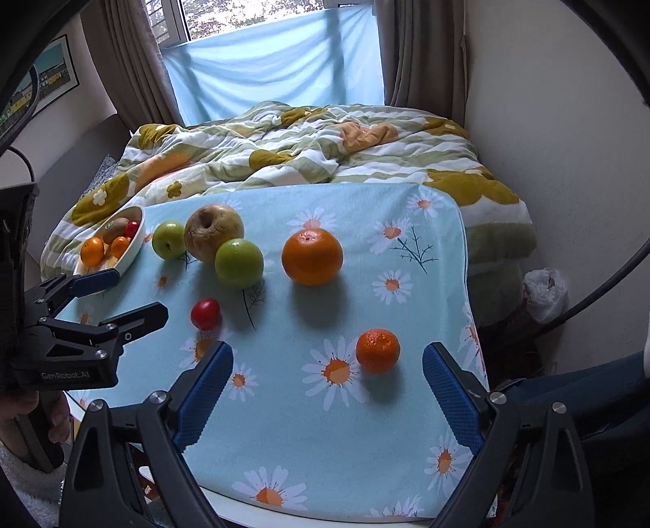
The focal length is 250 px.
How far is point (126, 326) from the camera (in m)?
0.11
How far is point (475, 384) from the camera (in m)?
0.07
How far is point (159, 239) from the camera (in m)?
0.27
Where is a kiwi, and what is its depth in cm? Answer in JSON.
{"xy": [116, 228], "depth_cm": 33.0}
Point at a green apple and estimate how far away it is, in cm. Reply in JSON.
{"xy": [238, 261], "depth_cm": 22.9}
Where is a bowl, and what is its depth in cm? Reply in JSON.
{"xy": [134, 213], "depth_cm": 36.2}
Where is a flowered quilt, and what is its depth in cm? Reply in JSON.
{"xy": [276, 143], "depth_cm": 86.7}
